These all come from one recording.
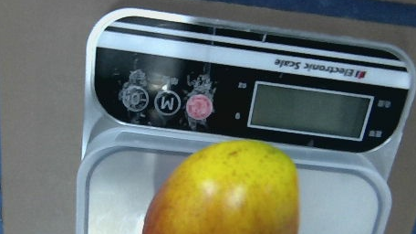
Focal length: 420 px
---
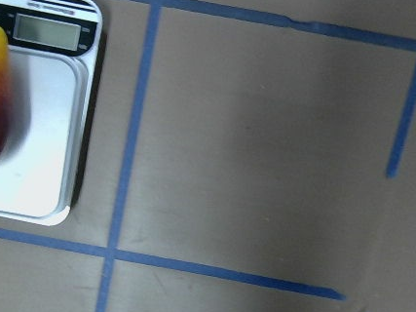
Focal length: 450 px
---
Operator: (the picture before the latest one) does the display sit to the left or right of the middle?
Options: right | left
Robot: right
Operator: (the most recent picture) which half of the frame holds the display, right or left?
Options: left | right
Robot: left
